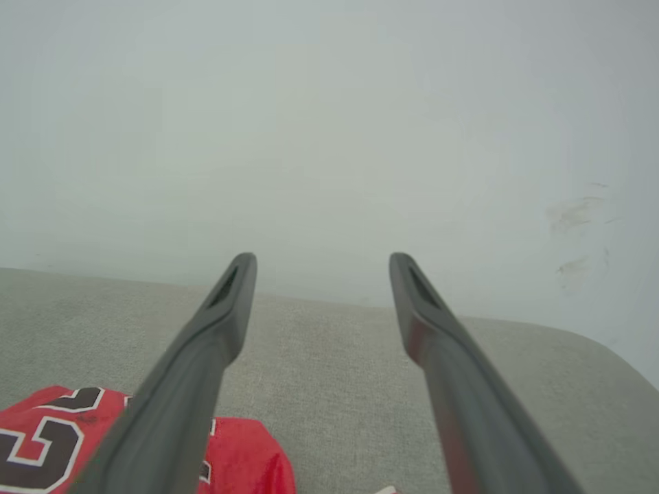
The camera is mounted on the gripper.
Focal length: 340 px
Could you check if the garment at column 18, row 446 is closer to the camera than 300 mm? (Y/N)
Y

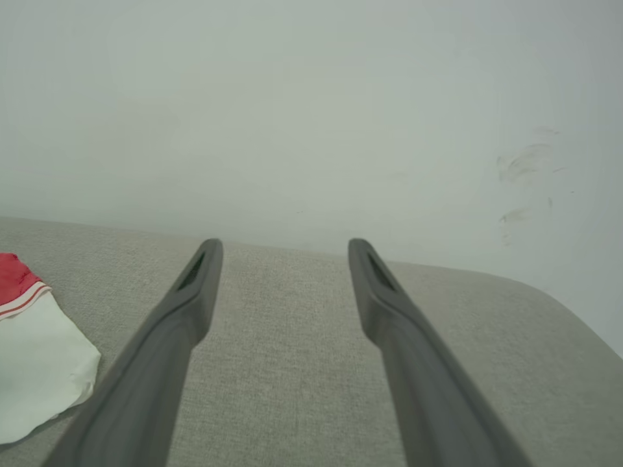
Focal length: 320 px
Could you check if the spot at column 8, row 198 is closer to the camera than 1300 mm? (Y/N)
Y

